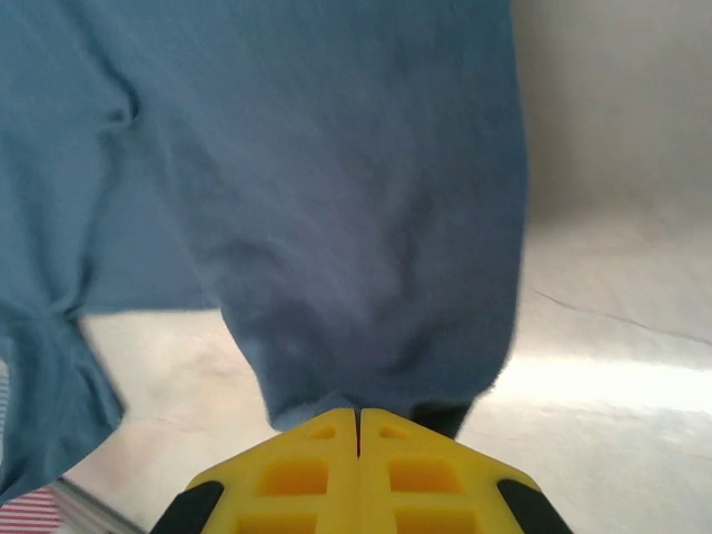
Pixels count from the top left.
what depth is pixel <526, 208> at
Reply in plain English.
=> The distance from the camera to pixel <526, 208> comes out to 12.6 cm.
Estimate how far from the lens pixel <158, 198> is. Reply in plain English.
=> In this image, the depth of pixel <158, 198> is roughly 23.0 cm.
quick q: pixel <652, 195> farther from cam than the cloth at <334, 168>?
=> no
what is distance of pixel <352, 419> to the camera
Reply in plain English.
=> From where the picture was taken, pixel <352, 419> is about 8.4 cm away.
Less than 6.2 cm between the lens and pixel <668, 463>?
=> no
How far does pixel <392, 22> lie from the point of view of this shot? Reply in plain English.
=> In camera coordinates, pixel <392, 22> has a depth of 12.9 cm.
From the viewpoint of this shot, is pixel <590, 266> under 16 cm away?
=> yes
